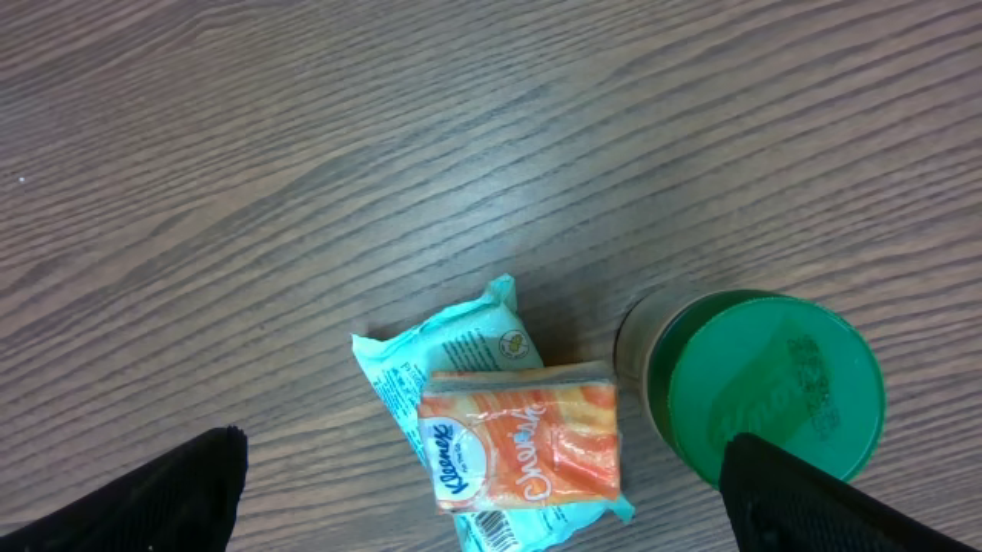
Input: Which direction, left or right, must x grow across the image so that the green cap at (x=775, y=376) gets a smaller x than the pale teal packet at (x=471, y=338)? Answer in JSON.
Output: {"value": "left"}
Input: If the image were flipped so that up becomes down, which side of the orange packet at (x=516, y=427) would the green cap at (x=775, y=376) be on, right or left? Answer in JSON.
Output: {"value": "right"}
Input: A horizontal line sweeps up the photo from the bottom edge. Which of the pale teal packet at (x=471, y=338) or the orange packet at (x=516, y=427) does it touch first? Answer in JSON.
Output: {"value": "the orange packet"}
